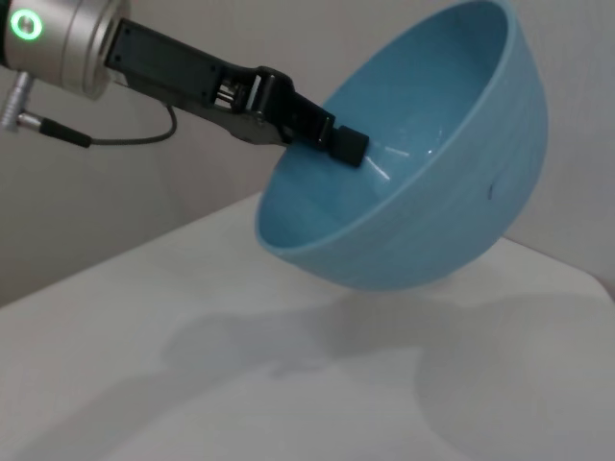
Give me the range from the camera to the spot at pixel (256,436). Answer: 38.5cm
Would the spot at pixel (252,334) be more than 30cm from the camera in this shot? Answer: yes
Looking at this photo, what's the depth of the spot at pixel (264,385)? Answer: 42.4cm
